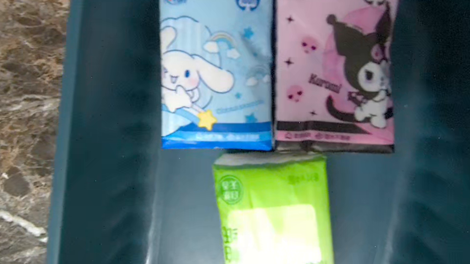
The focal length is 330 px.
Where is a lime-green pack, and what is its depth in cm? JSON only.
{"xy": [270, 186], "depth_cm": 14.9}
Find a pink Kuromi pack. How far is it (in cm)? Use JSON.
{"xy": [336, 17], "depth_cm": 14.1}
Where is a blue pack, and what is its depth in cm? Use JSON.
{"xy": [215, 13], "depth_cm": 14.7}
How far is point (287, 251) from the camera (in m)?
0.151
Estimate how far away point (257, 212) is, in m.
0.150
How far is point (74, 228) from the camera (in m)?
0.132
